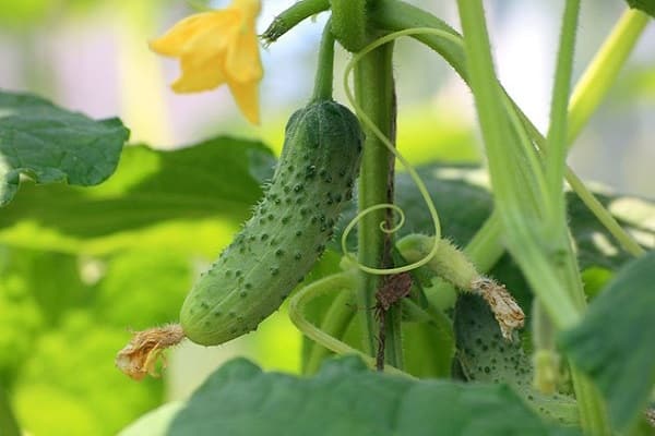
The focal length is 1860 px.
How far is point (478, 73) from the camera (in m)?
0.583
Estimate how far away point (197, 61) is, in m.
0.701
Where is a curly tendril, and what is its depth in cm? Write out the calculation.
Pixel: (397, 156)
Opposite edges: (391, 274), (395, 32)
Size in pixels = √((395 − 391)² + (274 − 32)²) = 242 px
Actual size ≈ 8.6 cm
Depth = focal length × actual size / size in pixels = 1860 × 8.6 / 242 = 66.1 cm
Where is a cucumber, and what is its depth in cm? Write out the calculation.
Pixel: (281, 227)
Opposite edges: (206, 344), (350, 113)
Size in pixels = √((350 − 206)² + (344 − 113)²) = 272 px
Actual size ≈ 9.6 cm
Depth = focal length × actual size / size in pixels = 1860 × 9.6 / 272 = 65.6 cm
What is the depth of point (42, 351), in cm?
91.0
